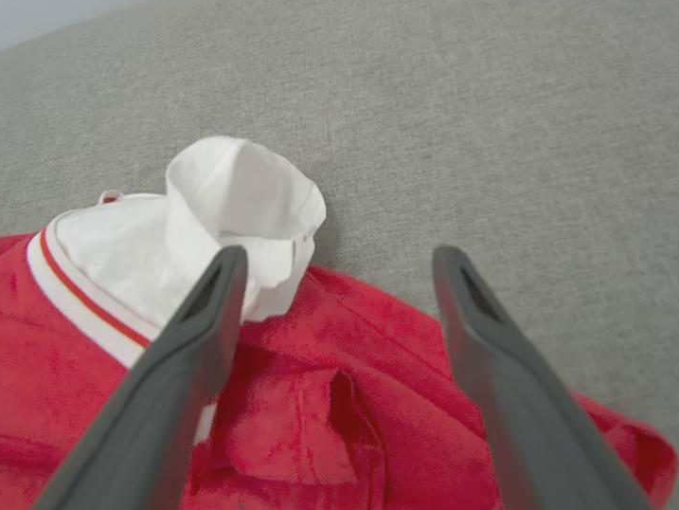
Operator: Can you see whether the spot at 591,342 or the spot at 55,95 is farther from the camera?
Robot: The spot at 55,95.
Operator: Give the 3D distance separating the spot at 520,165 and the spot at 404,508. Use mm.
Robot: Roughly 144 millimetres.
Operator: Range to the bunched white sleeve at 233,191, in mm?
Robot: Roughly 164 millimetres.
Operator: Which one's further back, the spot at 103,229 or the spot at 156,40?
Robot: The spot at 156,40.
